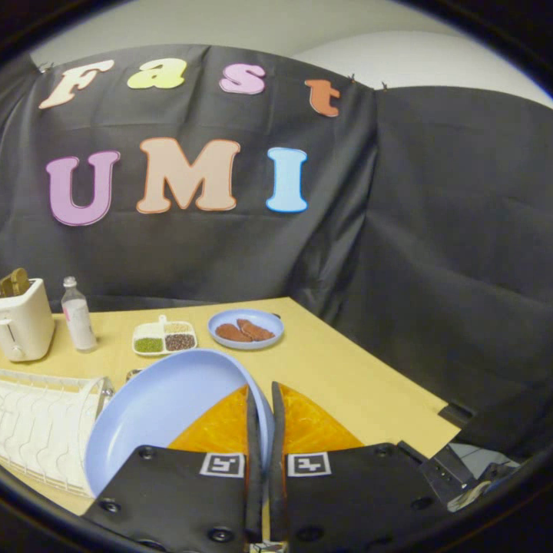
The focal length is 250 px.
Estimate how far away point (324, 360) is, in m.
0.551
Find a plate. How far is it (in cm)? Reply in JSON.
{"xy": [264, 319], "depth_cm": 69.8}
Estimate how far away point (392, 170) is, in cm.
98.8
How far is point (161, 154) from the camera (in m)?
0.717
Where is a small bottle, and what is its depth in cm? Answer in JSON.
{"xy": [73, 302], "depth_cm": 43.1}
